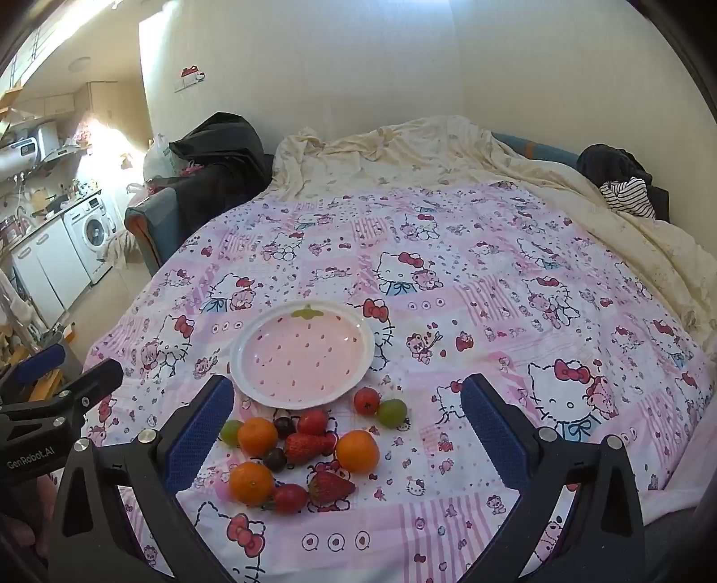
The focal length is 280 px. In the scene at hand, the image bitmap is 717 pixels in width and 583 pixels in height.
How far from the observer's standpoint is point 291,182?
119.8cm

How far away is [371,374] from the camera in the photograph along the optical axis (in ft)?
1.10

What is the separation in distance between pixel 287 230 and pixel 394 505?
656 mm

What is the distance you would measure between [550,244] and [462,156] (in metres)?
0.89

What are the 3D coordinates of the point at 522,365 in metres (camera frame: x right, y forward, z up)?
(0.221, 0.291, -0.085)

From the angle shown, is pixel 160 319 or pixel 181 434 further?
pixel 160 319

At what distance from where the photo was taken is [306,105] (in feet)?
4.36

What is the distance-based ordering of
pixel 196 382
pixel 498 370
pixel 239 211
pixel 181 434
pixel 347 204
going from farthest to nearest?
pixel 347 204 > pixel 239 211 > pixel 196 382 > pixel 498 370 > pixel 181 434

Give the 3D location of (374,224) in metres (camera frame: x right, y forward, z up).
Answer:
(0.065, 0.653, 0.178)

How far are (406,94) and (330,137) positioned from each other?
552mm

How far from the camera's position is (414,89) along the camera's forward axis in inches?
51.18

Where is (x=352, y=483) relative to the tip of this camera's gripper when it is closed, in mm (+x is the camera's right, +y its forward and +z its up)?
(3, 91, -139)

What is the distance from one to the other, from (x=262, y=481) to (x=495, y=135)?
1653 mm

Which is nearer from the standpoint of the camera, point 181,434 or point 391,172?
point 181,434

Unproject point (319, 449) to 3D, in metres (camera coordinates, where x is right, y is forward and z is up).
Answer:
(-0.028, 0.249, -0.152)

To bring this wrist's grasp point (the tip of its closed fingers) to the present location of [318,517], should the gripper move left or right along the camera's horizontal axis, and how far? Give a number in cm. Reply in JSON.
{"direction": "left", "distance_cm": 2.7}

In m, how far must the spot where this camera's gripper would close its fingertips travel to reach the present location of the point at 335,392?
0.20

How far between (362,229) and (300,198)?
18.21 inches

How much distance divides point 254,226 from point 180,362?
1.532 feet

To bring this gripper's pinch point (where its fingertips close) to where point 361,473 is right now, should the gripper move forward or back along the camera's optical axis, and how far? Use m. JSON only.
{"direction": "forward", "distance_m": 0.101}

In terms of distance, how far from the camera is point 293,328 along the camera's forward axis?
0.43 metres

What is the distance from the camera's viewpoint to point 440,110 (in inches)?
54.00

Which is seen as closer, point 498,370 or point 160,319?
point 498,370

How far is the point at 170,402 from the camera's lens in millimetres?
298

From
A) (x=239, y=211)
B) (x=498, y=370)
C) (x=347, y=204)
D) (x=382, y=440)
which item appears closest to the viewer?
(x=382, y=440)

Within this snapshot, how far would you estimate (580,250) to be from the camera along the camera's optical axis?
488 millimetres

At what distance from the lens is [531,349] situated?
1.000 feet
